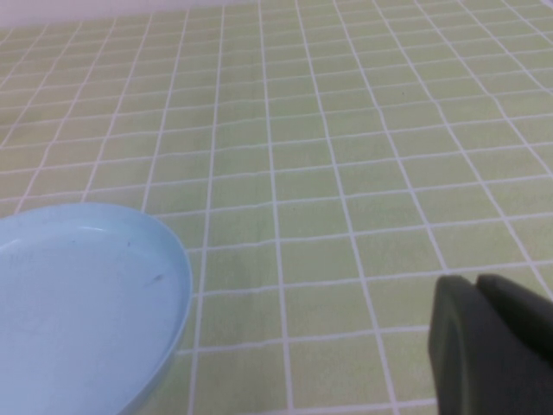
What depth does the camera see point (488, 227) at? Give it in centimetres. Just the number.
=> 33.6
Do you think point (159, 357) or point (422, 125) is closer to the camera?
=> point (159, 357)
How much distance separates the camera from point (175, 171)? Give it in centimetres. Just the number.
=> 41.0
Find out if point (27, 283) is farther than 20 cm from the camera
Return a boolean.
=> True
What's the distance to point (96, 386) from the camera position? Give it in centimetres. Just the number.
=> 27.0
